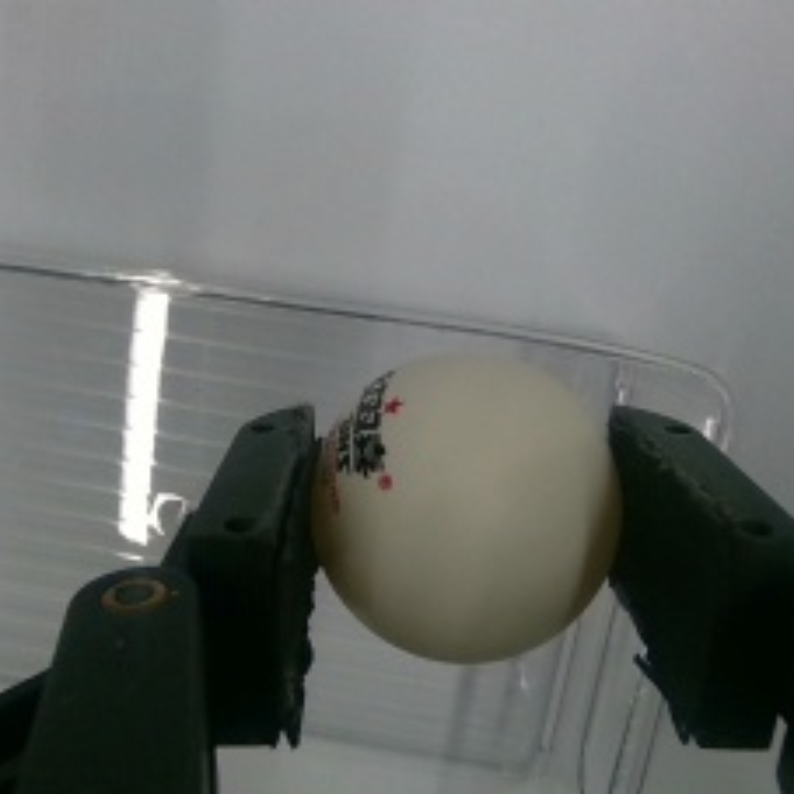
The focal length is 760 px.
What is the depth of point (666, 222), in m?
0.22
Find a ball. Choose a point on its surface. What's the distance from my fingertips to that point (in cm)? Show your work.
Where the fingertips would meet: at (460, 470), depth ≈ 11.4 cm
Ball: at (463, 480), depth ≈ 7.9 cm
Forward = object depth - fingertip depth = 7.9 - 11.4 = -3.5 cm
Right of the fingertips ≈ -0.3 cm
Down from the fingertips ≈ -0.1 cm
Total distance = √(forward² + right² + down²) = √((-3.5)² + (-0.3)² + (-0.1)²) = 3.5 cm
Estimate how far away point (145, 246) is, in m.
0.23
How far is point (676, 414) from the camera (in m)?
0.23
